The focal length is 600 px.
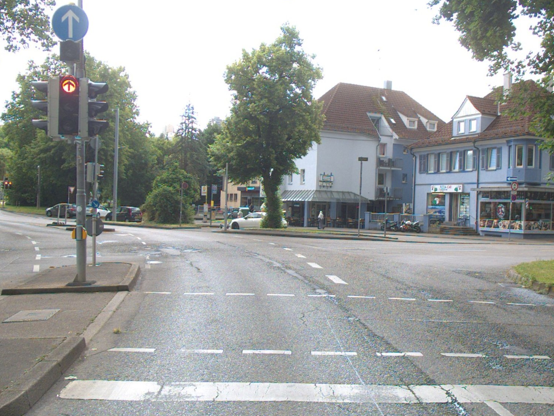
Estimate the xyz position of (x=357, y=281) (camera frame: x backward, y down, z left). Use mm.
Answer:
(-12511, 1467, -1683)

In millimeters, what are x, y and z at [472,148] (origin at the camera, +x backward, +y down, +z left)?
(-47609, -4603, -15805)

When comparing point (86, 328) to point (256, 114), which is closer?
point (86, 328)

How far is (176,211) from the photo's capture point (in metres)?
44.5

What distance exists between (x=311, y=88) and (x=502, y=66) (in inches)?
780

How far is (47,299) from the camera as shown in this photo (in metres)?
9.65

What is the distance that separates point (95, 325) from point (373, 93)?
59.7m

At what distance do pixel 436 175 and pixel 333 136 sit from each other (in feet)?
35.1

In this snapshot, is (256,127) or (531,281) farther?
(256,127)

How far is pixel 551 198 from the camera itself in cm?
4363

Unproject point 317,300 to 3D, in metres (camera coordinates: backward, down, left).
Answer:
(-9.75, 1.43, -0.65)

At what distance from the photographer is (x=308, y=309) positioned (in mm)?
8821

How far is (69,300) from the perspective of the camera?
9.48 meters

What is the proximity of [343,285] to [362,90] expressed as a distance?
5462 centimetres

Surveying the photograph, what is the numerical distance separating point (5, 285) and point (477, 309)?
27.9ft

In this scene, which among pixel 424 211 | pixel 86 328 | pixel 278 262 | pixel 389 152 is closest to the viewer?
pixel 86 328

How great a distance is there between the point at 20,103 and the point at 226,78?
5626 centimetres

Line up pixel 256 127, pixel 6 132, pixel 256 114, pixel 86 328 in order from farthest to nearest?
pixel 6 132
pixel 256 127
pixel 256 114
pixel 86 328

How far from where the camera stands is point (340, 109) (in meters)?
60.0

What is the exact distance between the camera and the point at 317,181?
185ft

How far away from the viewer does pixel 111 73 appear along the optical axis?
7202 cm

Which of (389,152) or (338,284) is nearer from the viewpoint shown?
(338,284)

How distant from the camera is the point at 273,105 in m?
33.5
